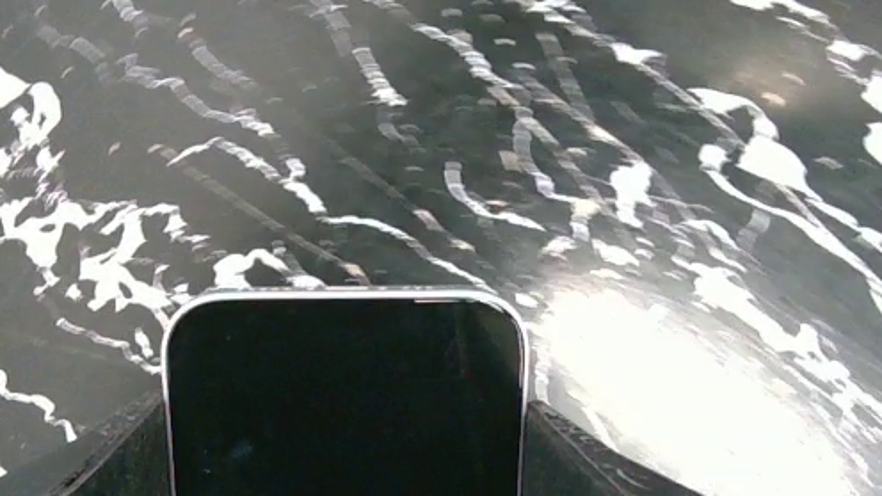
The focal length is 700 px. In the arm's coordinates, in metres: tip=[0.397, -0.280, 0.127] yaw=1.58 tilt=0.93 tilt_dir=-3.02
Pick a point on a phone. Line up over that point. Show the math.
Phone: at (349, 420)
Where the gripper would land: (352, 409)
Error right in the image ~ 0.001 m
Error up in the image ~ -0.001 m
Image right, in the arm's axes = (cos(yaw), sin(yaw)) = (cos(1.58), sin(1.58)) = (-0.009, 1.000)
Image up, in the arm's axes = (-sin(yaw), cos(yaw)) = (-1.000, -0.009)
Move = error right * image right + error up * image up = 0.001 * (-0.009, 1.000) + (-0.001) * (-1.000, -0.009) = (0.001, 0.001) m
New position = tip + move = (0.397, -0.280) + (0.001, 0.001) = (0.398, -0.279) m
Length of the move = sqrt(0.001**2 + 0.001**2) = 0.001 m
Lined up before the move (within 0.02 m)? 0.001 < 0.02, so yes
